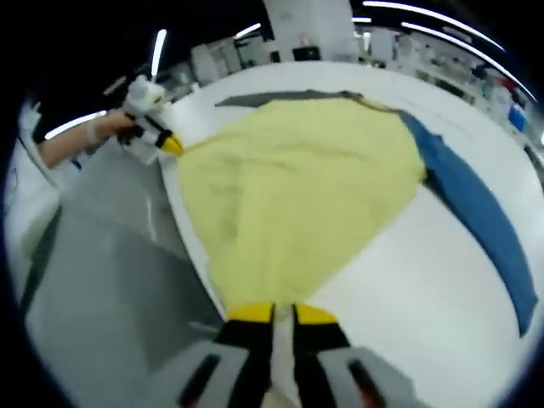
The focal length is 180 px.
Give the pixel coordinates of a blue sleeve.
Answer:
[480, 212]

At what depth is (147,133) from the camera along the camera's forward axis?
24.5cm

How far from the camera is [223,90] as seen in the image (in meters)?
0.70

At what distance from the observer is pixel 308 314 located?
0.09 metres

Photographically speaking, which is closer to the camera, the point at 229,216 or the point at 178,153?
the point at 229,216

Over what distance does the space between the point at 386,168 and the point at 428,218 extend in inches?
3.02

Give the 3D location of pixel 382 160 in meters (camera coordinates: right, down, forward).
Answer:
(0.127, -0.073, 0.187)

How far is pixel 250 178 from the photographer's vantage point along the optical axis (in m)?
0.22

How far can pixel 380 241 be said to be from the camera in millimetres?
137

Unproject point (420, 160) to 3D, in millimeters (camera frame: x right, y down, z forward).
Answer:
(189, -80, 176)

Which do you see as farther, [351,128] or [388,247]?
[351,128]

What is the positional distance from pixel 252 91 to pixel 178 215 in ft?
1.82

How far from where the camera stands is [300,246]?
15.0 centimetres

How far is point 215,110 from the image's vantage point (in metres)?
0.47

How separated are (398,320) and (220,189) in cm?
23.6

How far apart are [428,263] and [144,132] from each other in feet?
1.52

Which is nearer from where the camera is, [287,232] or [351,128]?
[287,232]

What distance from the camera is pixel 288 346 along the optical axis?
0.10 meters
